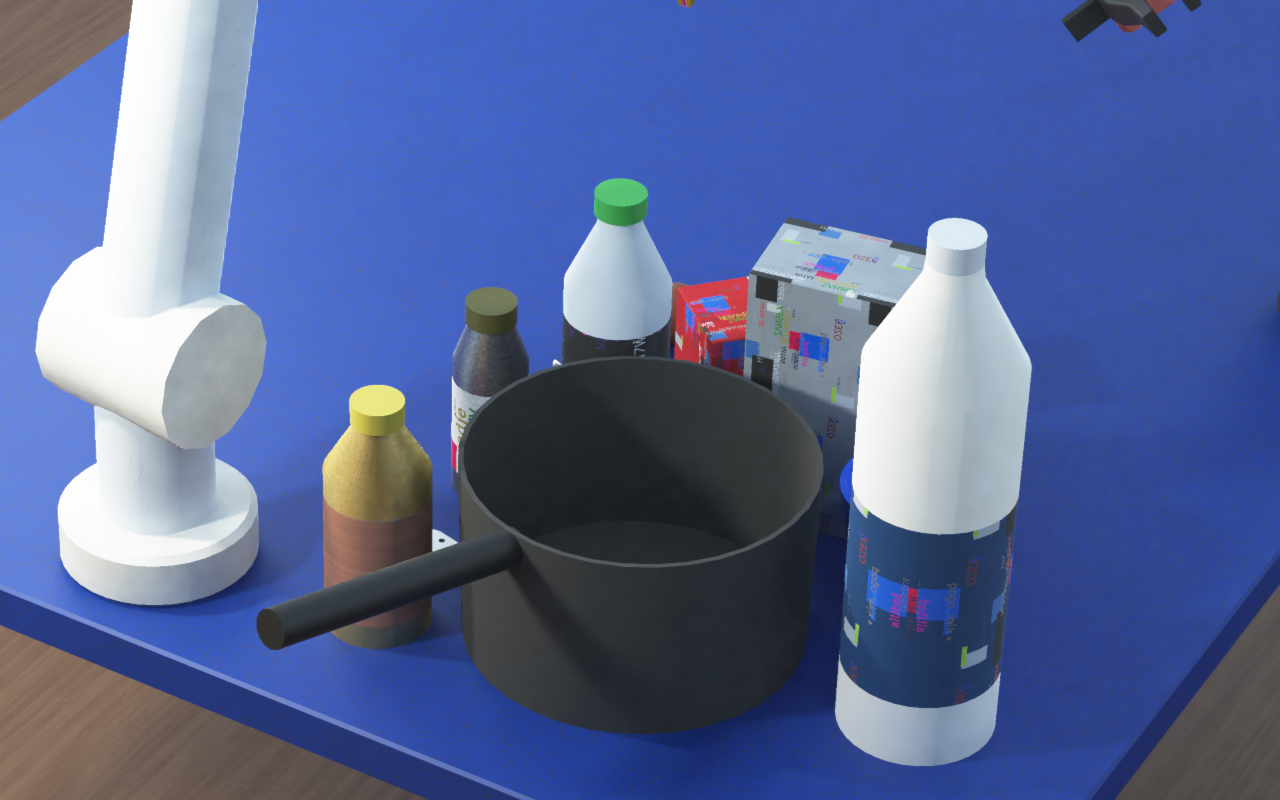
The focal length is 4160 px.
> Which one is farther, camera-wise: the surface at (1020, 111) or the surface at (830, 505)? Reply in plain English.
The surface at (1020, 111), it's more distant.
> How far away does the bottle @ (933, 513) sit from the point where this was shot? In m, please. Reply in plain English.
The depth is 2.15 metres.
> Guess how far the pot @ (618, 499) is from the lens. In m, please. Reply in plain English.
It's 2.40 metres away.
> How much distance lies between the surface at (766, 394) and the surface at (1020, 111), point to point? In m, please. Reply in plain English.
Around 0.56 metres, point to point.
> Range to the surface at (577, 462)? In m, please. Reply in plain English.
2.38 metres, roughly.
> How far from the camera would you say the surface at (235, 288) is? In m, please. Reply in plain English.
Roughly 2.61 metres from the viewpoint.
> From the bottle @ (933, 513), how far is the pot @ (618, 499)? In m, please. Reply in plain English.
They're about 0.30 metres apart.
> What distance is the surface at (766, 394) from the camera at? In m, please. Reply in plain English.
It's roughly 2.33 metres from the lens.
